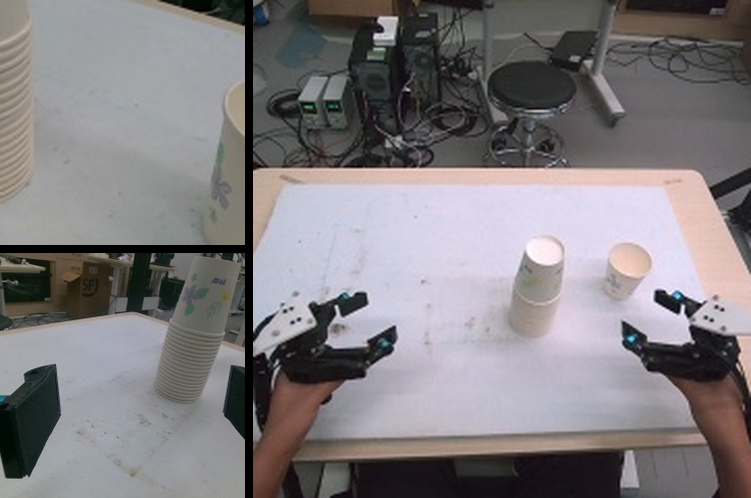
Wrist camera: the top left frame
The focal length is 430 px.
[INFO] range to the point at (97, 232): 9.2 in
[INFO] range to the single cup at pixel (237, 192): 8.0 in
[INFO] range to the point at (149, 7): 20.1 in
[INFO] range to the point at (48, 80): 14.1 in
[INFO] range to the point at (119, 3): 20.3 in
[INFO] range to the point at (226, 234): 8.7 in
